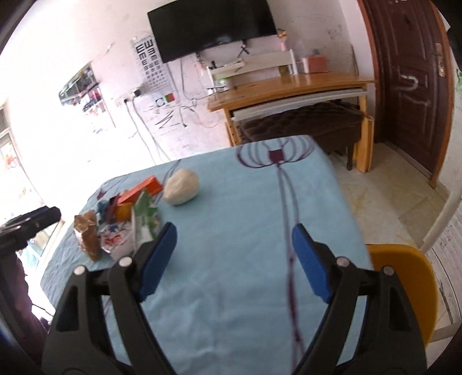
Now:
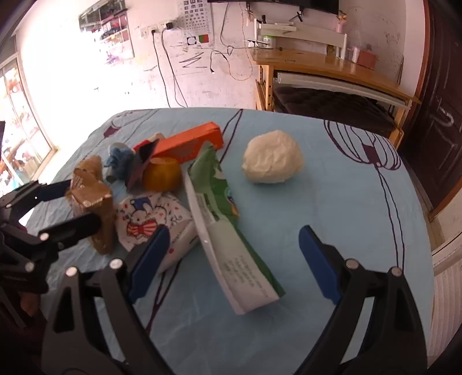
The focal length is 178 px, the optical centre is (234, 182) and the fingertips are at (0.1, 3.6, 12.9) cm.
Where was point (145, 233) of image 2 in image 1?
[115, 242]
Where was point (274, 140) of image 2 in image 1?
[177, 176]
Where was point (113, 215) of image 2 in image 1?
[96, 235]
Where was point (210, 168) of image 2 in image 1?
[146, 202]
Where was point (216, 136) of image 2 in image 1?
[155, 183]
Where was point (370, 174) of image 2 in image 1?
[268, 173]
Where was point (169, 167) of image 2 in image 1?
[126, 206]
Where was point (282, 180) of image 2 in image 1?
[187, 199]
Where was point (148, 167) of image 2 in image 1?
[115, 209]
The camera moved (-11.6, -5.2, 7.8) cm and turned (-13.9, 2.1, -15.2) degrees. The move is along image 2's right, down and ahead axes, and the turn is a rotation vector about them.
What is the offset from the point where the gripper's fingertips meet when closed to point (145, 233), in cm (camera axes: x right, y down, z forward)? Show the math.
Match in image 1: (115, 242)
Lens distortion: noticeable, but triangulation still works here
With the camera's turn undone = (115, 242) rotated by (13.9, -2.1, 15.2) degrees = (103, 165)
Parallax in y = 165 - 233 = -68 px
Pixels from centre = 165 - 182 = -17 px
Depth = (focal length * move down - pixels from centre * move ahead) / parallax = (178 * (-5.2) - (-17) * 7.8) / (-68) = (-925.6 - (-132.6)) / (-68) = -793 / (-68) = 11.7 cm
Right of the camera: about -6.6 cm
Down from the camera: about 3.8 cm
Offset = (right, down, depth) - fingertips = (-6.6, 3.8, 11.7) - (0.1, 3.6, 12.9) = (-6.7, 0.2, -1.2) cm
If I closed now, would that point be between the fingertips? no
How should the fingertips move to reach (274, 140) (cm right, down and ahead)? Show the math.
Match in image 1: (177, 176)
Lens distortion: small
With the camera's turn undone = (177, 176) rotated by (13.9, -2.1, 15.2) degrees = (176, 115)
Parallax in x = 176 - 274 = -98 px
Pixels from centre = 176 - 234 = -58 px
Depth = (focal length * move right - pixels from centre * move ahead) / parallax = (178 * (-11.6) - (-58) * 7.8) / (-98) = (-2064.8 - (-452.4)) / (-98) = -1612.4 / (-98) = 16.5 cm
Right of the camera: about 3.8 cm
Down from the camera: about -4.0 cm
Offset = (right, down, depth) - fingertips = (3.8, -4.0, 16.5) - (0.1, 3.6, 12.9) = (3.7, -7.6, 3.6) cm
If I closed now, would that point be between the fingertips? no
